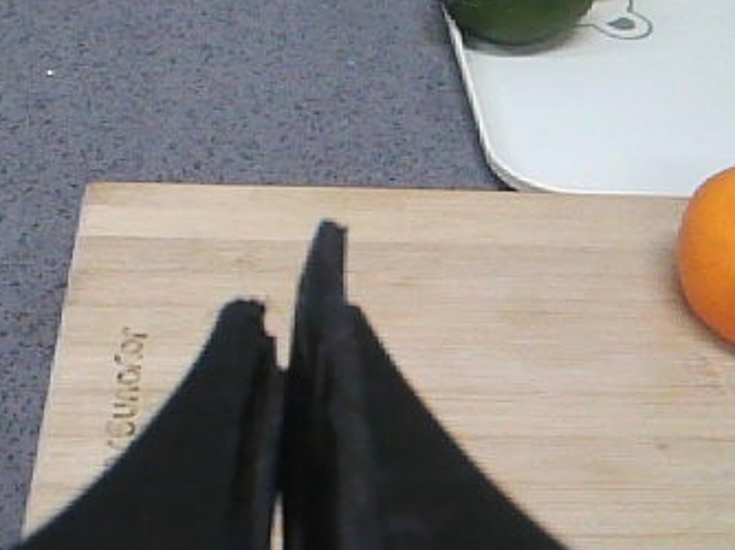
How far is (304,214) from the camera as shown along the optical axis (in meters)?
0.444

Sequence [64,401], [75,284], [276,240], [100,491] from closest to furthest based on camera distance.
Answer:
[100,491]
[64,401]
[75,284]
[276,240]

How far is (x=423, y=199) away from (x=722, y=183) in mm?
119

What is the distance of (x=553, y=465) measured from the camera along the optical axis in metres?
0.370

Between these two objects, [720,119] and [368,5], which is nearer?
[720,119]

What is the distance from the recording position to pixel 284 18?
590mm

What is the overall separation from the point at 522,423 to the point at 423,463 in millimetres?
299

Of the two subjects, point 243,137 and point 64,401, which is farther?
point 243,137

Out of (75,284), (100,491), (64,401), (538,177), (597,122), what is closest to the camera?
(100,491)

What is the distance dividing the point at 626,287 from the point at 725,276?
47 mm

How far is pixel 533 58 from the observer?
0.580m

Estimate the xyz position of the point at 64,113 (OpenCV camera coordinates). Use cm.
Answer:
(-14.5, -7.7, 50.4)

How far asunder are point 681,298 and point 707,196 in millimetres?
45

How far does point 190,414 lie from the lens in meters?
0.096

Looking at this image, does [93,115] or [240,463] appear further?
[93,115]

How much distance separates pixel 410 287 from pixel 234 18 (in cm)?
23.7

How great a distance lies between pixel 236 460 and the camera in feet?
0.290

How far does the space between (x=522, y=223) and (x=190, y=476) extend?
382 mm

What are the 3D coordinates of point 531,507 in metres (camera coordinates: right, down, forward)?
(0.051, 0.072, 0.357)

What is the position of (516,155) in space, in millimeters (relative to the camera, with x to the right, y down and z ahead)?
(70, -57, 512)

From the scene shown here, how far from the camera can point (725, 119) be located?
554 mm

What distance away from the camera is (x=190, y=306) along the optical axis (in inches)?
15.75

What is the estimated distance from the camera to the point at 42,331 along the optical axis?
1.326 feet
